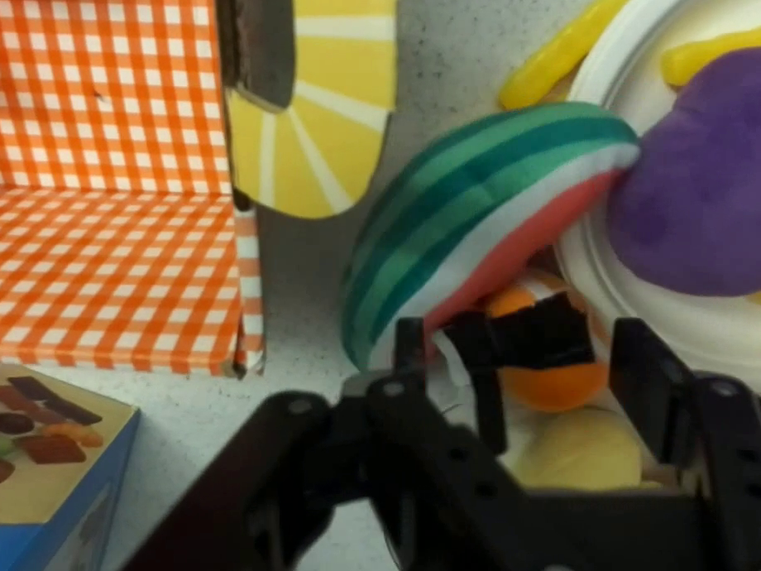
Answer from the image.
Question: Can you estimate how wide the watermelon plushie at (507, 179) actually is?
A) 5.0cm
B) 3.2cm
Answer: A

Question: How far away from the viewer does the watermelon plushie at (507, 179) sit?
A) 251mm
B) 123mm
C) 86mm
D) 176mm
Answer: D

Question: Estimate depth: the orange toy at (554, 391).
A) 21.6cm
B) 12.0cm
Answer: A

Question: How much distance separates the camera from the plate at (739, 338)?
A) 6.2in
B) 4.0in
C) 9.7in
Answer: C

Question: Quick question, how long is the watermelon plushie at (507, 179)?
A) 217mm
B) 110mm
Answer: B

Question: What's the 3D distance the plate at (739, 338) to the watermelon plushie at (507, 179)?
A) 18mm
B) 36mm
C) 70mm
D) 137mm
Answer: D

